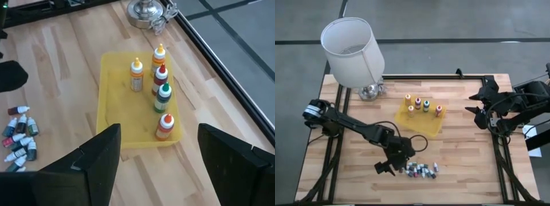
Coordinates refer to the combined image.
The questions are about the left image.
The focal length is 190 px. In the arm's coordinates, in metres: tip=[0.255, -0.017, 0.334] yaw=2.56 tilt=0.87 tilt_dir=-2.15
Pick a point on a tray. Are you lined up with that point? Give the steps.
Tray: at (158, 145)
Going straight down, the gripper lands at: (151, 185)
Error right in the picture ≈ 0.016 m
Error up in the picture ≈ 0.085 m
Picture right, in the arm's axes = (cos(yaw), sin(yaw)) = (cos(2.56), sin(2.56)) = (-0.836, 0.549)
Picture up, in the arm's axes = (-sin(yaw), cos(yaw)) = (-0.549, -0.836)
Move = error right * picture right + error up * picture up = 0.016 * (-0.836, 0.549) + 0.085 * (-0.549, -0.836) = (-0.060, -0.062) m
New position = tip + move = (0.255, -0.017) + (-0.060, -0.062) = (0.195, -0.079) m
Distance to move = sqrt((-0.060)^2 + (-0.062)^2) = 0.086 m
Lined up (within 0.02 m)? 0.086 >= 0.02, so no
